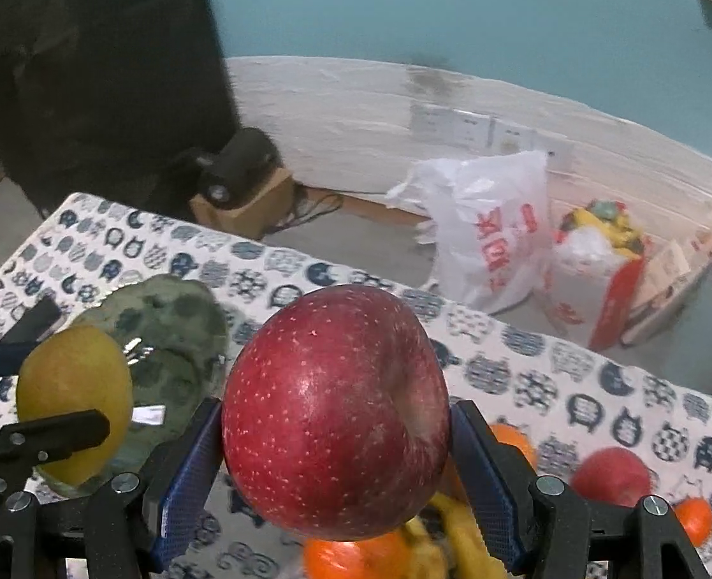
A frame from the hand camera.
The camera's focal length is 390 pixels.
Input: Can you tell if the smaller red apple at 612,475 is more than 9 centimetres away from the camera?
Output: yes
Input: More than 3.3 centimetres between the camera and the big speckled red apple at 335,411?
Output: yes
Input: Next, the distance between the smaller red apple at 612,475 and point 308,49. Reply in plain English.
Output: The 3D distance between the smaller red apple at 612,475 and point 308,49 comes to 90.3 centimetres.
